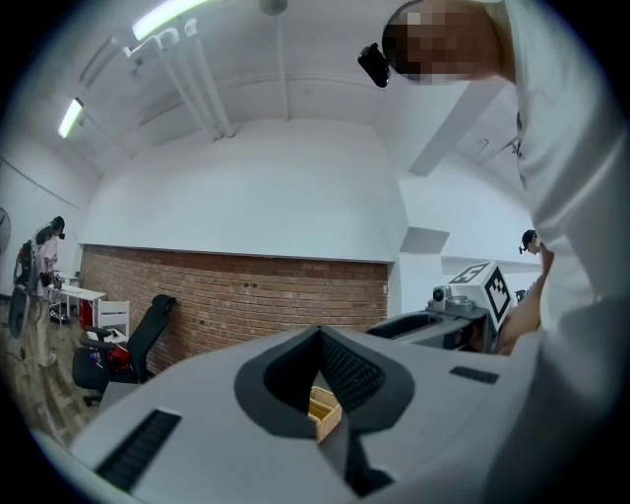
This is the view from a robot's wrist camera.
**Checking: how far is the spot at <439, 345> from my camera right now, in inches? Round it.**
4 inches.

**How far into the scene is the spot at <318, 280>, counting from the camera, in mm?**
1111 millimetres.

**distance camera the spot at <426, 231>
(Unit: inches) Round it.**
35 inches.

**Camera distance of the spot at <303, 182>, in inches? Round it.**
45 inches.

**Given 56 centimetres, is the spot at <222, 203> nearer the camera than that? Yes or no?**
No.

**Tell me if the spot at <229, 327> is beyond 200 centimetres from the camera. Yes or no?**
No.

